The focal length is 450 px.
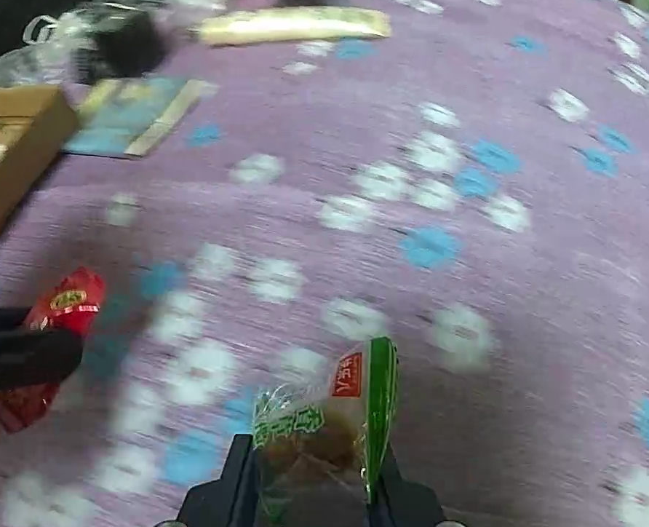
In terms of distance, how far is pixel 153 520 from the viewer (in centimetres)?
12.5

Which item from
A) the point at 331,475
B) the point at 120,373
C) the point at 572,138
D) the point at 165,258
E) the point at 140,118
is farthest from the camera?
the point at 140,118

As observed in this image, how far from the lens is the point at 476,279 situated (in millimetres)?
170

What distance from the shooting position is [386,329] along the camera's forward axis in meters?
0.16

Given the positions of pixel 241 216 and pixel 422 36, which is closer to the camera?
pixel 241 216

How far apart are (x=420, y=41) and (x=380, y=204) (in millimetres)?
172

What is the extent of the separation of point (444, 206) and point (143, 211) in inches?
5.77

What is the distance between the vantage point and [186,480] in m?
0.13

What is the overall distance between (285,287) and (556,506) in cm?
12.8

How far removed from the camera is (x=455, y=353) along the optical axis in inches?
6.00

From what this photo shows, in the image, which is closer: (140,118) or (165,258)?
(165,258)

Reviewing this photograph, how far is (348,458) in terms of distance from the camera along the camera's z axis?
0.10 m

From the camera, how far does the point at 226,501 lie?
8.0 cm

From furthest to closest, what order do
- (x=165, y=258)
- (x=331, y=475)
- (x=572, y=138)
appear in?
(x=572, y=138) > (x=165, y=258) > (x=331, y=475)

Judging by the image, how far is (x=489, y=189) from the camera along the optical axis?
0.652ft

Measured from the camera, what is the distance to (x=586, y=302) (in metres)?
0.16

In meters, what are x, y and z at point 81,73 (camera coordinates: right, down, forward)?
(-0.199, -0.169, 0.315)

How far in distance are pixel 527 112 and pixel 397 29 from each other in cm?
13.1

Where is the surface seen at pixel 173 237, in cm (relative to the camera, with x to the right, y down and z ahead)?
(-7.0, -1.3, 20.1)

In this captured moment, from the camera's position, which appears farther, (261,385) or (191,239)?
(191,239)

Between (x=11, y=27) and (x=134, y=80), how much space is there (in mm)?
1056

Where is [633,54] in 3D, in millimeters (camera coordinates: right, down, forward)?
(257, -188, 282)

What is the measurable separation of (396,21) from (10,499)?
0.39 metres
